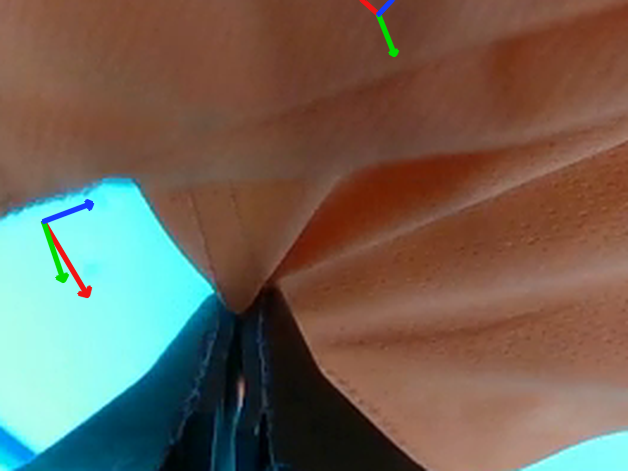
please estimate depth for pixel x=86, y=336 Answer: 8 inches.
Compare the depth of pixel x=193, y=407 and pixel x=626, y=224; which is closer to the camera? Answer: Pixel x=193, y=407.
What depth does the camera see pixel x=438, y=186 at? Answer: 5 inches.
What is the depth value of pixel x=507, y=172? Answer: 5 inches.
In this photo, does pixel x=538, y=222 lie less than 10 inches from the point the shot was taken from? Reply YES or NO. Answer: YES.
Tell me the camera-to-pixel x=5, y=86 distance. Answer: 5 inches.
